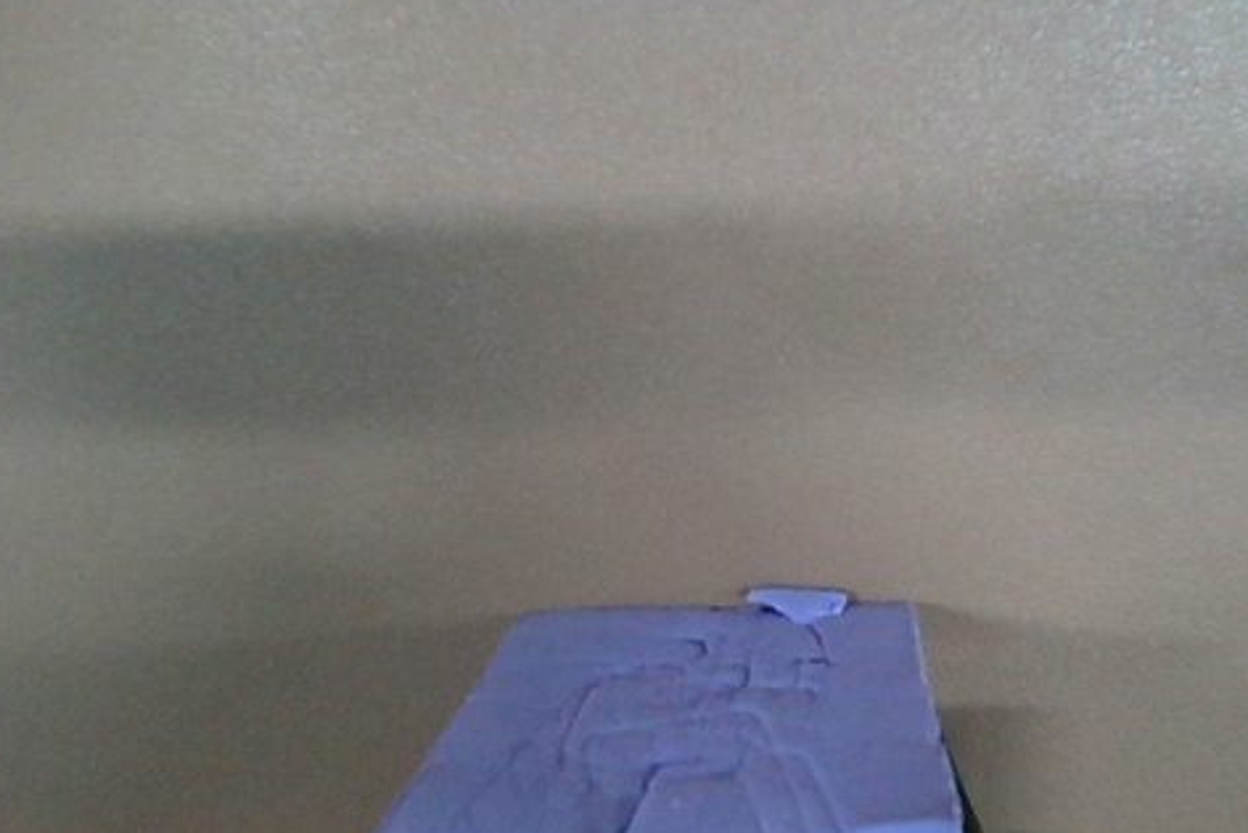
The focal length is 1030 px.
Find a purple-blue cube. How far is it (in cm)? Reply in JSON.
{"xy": [680, 815], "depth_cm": 10.3}
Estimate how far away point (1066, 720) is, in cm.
15.9
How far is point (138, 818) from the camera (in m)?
0.172
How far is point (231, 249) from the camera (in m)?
0.149
